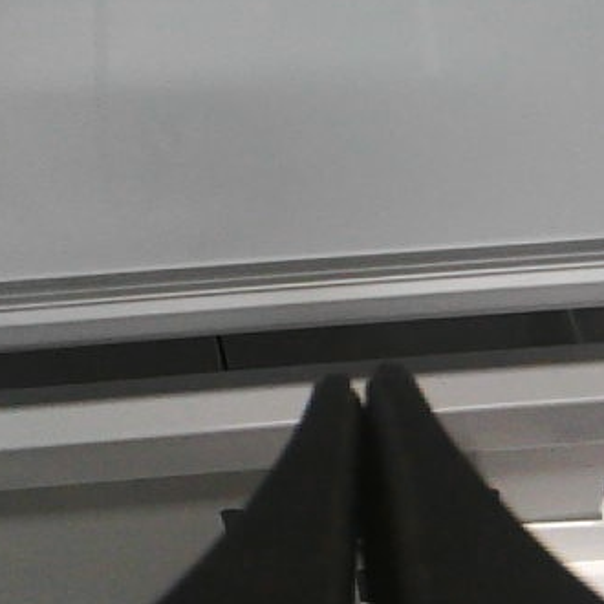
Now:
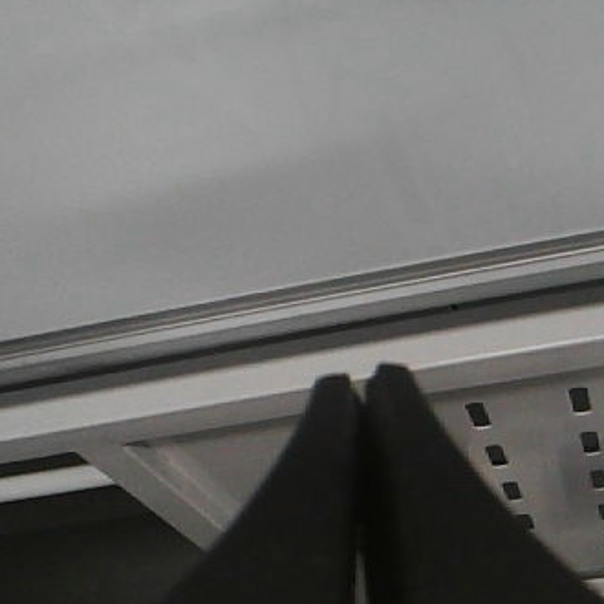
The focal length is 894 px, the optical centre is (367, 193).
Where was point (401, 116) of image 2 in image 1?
[176, 58]
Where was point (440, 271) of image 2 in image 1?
[201, 288]
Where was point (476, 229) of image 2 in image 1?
[254, 238]
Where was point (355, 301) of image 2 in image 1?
[85, 316]
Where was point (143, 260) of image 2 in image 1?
out of view
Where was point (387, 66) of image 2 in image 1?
out of view
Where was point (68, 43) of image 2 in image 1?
out of view
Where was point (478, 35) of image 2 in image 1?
out of view
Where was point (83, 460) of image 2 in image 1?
out of view
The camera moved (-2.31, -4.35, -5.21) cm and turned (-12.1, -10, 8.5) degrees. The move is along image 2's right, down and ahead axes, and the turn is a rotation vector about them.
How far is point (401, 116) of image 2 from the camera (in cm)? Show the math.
In image 1: (176, 58)
Lens distortion: small
With the camera's turn undone = (176, 58) rotated by (12.1, 10, -8.5) degrees = (297, -119)
Disparity in y = -119 − 116 = -235 px
Pixels from centre = -119 − 193 = -312 px
Depth = (focal length × move down − pixels from centre × move ahead) ÷ disparity = (894 × (-4.35) − (-312) × (-5.21)) ÷ (-235) = (-3888.9 − 1625.52) ÷ (-235) = -5514.42 ÷ (-235) = 23.5 cm
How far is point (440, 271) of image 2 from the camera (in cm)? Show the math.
In image 1: (201, 288)
Lens distortion: small
With the camera's turn undone = (201, 288) rotated by (12.1, 10, -8.5) degrees = (361, 110)
Disparity in y = 110 − 271 = -161 px
Pixels from centre = 110 − 193 = -83 px
Depth = (focal length × move down − pixels from centre × move ahead) ÷ disparity = (894 × (-4.35) − (-83) × (-5.21)) ÷ (-161) = (-3888.9 − 432.43) ÷ (-161) = -4321.33 ÷ (-161) = 26.8 cm
